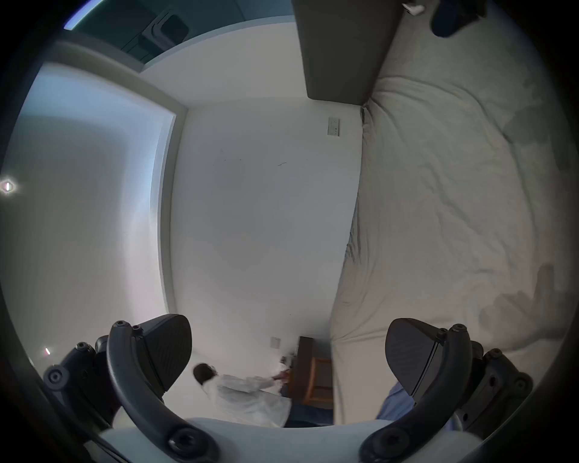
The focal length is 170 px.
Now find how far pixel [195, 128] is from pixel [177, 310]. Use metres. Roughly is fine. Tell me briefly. Looks like 2.3 m.
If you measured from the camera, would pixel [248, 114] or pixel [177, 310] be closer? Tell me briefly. Looks like pixel [248, 114].
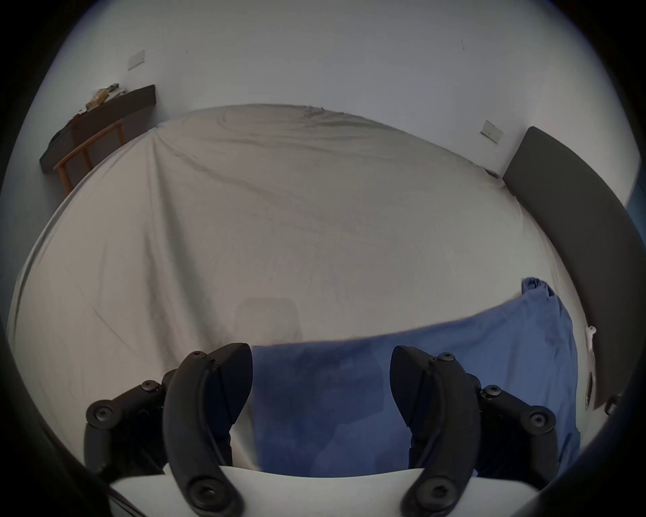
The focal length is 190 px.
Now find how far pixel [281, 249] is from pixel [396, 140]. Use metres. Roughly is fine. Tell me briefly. Looks like 0.7 m.
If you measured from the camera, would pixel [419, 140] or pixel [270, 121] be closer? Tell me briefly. Looks like pixel [270, 121].
